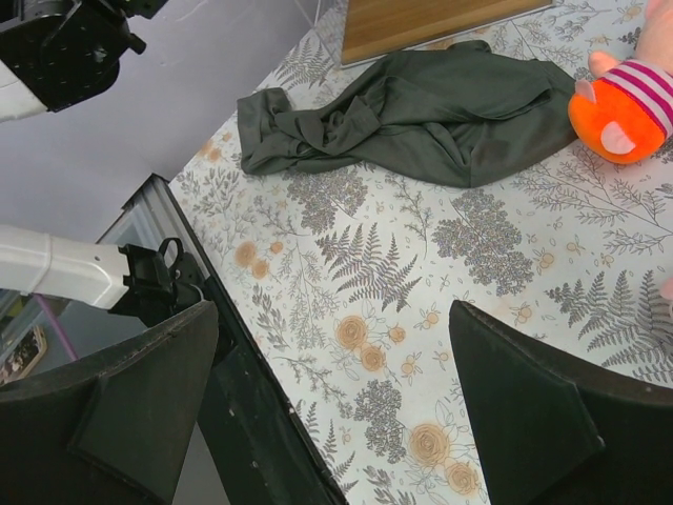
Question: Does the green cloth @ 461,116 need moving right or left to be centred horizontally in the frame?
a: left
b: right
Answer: a

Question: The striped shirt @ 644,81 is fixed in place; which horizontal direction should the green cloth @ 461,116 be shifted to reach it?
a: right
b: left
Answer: a

